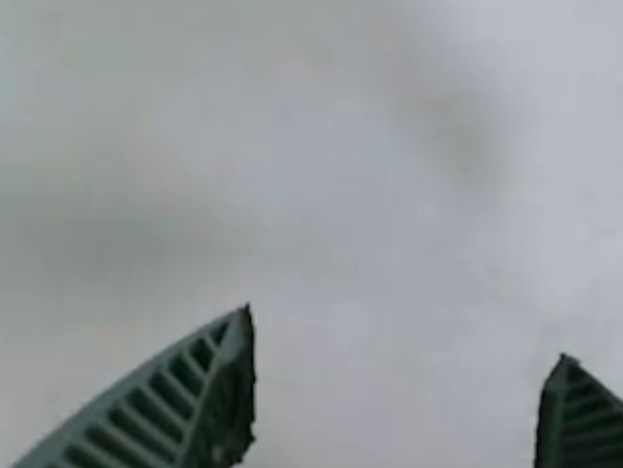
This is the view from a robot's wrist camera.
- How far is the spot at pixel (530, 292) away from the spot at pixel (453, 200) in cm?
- Roughly 2.6 centimeters in a straight line.
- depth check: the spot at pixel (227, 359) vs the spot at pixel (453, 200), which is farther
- The spot at pixel (453, 200) is further.
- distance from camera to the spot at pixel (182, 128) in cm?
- 18.0 centimeters or so.
